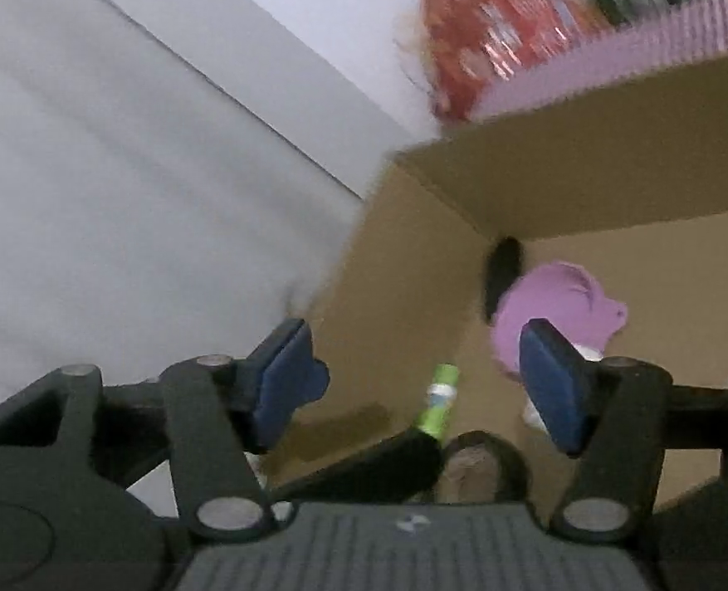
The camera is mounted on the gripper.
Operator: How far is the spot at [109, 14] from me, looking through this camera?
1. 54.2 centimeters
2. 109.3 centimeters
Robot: 2
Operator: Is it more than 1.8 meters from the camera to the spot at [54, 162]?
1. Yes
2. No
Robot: 2
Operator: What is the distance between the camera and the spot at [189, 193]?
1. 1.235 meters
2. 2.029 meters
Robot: 1
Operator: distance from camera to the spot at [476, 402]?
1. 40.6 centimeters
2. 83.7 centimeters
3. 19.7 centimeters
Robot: 1
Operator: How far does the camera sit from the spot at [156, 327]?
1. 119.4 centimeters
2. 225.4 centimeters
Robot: 1
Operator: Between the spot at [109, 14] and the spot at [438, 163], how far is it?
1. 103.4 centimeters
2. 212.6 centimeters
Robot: 1
